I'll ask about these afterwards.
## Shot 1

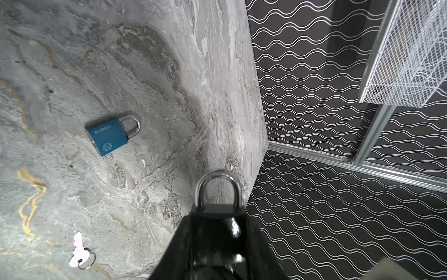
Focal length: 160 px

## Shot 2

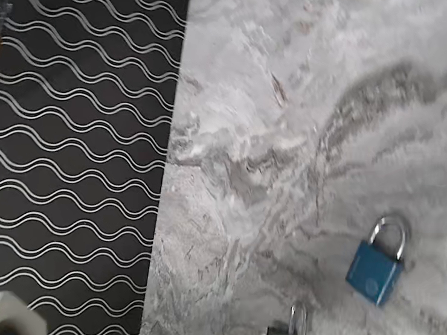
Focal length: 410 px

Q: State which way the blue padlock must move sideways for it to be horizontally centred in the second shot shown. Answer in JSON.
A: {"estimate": "left"}
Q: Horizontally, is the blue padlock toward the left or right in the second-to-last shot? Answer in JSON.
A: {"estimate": "left"}
